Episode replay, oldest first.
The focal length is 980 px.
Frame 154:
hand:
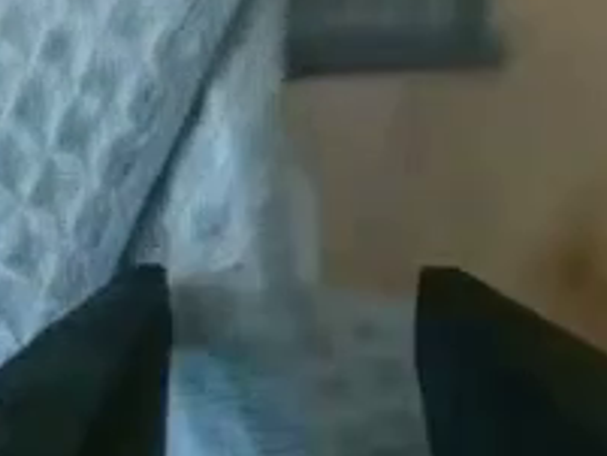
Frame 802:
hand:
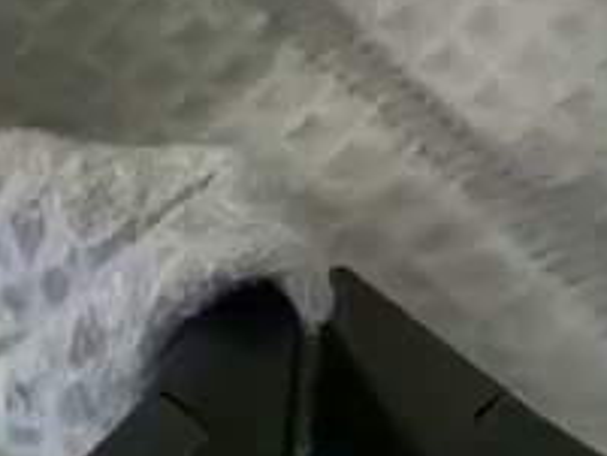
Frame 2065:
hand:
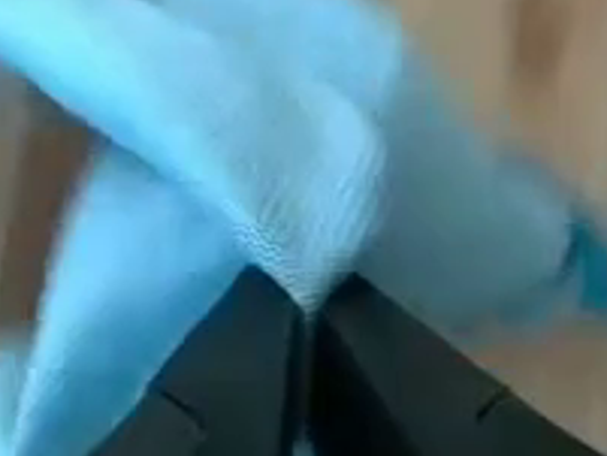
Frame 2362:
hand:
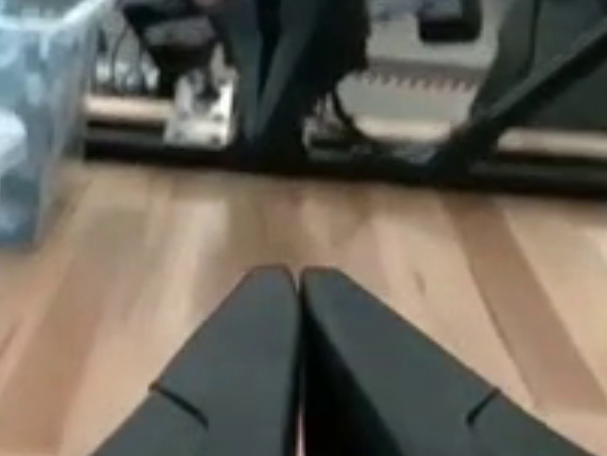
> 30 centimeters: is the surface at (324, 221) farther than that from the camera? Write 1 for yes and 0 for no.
1
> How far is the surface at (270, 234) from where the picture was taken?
Looking through the camera, the surface at (270, 234) is about 67.4 centimeters away.
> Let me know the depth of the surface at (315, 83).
From where the picture was taken, the surface at (315, 83) is about 48.3 centimeters away.
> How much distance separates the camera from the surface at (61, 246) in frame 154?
The camera sees the surface at (61, 246) in frame 154 at a depth of 11.0 centimeters.
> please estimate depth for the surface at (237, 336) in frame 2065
The depth at the surface at (237, 336) in frame 2065 is 8.4 centimeters.
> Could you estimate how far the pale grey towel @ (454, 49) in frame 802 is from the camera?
From the lens, the pale grey towel @ (454, 49) in frame 802 is about 12.7 centimeters away.
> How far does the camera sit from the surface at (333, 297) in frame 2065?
The depth of the surface at (333, 297) in frame 2065 is 9.5 centimeters.
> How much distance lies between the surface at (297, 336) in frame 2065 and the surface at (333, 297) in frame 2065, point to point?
The vector from the surface at (297, 336) in frame 2065 to the surface at (333, 297) in frame 2065 has a length of 0.9 centimeters.
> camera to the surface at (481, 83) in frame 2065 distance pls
The range from the camera to the surface at (481, 83) in frame 2065 is 29.0 centimeters.
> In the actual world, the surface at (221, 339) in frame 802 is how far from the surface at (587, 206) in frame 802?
Taking depth into account, the surface at (221, 339) in frame 802 and the surface at (587, 206) in frame 802 are 6.4 centimeters apart.
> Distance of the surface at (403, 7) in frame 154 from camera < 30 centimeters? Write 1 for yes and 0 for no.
1
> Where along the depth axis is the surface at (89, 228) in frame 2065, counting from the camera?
The surface at (89, 228) in frame 2065 is at a depth of 12.2 centimeters.
